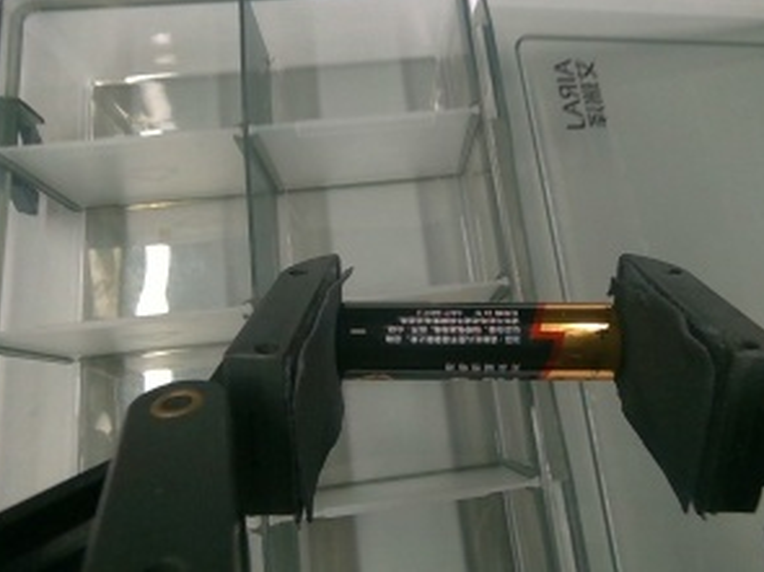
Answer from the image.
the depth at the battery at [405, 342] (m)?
0.084 metres
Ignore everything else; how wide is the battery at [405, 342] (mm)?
10 millimetres
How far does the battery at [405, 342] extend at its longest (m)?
0.043 metres
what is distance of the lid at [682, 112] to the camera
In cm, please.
20.4 centimetres
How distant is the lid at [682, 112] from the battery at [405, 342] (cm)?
16.7 centimetres
